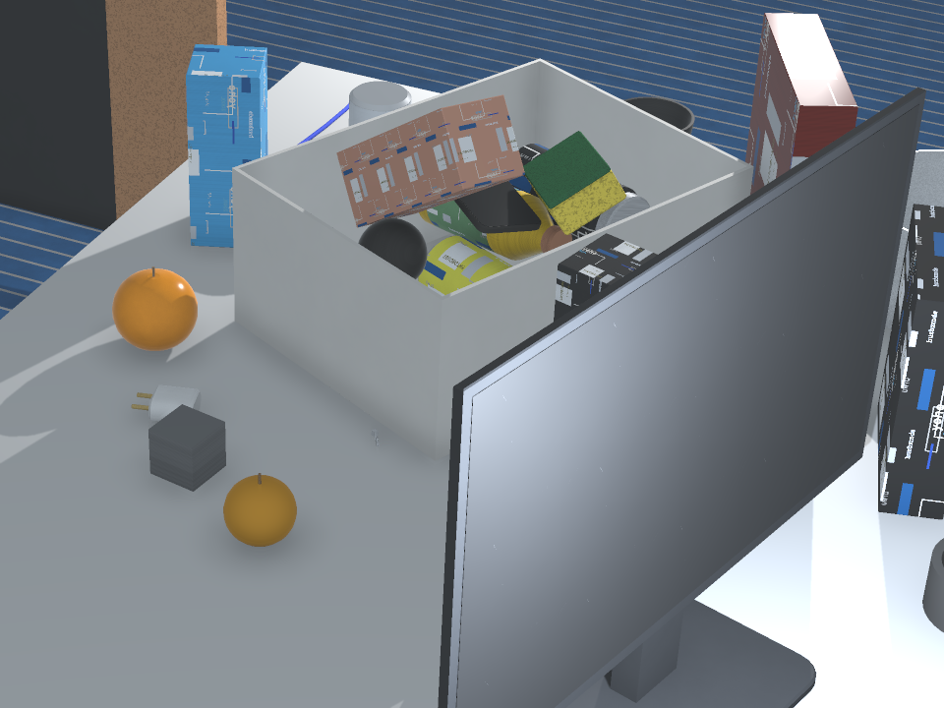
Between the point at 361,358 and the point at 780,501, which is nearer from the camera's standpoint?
the point at 780,501

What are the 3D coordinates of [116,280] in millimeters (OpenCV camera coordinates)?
(-358, -74, 2194)

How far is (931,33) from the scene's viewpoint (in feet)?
15.825

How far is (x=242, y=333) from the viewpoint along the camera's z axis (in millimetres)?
2121

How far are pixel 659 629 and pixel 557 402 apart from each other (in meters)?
0.351

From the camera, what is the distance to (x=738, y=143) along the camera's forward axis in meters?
4.339

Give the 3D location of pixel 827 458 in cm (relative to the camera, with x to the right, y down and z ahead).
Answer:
(29.1, 8.6, 177.9)

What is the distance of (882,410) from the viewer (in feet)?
6.574

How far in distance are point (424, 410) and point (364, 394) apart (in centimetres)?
8.8

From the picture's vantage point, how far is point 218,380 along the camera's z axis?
2052 mm

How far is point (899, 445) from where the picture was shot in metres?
1.882

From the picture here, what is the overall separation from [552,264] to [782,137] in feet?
0.843

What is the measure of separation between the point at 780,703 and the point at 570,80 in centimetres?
79.7

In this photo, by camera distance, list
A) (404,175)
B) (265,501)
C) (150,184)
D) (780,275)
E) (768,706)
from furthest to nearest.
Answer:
(150,184) > (404,175) > (265,501) > (768,706) > (780,275)

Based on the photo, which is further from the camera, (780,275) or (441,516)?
(441,516)

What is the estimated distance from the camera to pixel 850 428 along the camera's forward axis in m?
1.793

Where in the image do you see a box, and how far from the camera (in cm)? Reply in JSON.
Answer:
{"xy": [915, 379], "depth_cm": 184.4}

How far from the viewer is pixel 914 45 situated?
4.767m
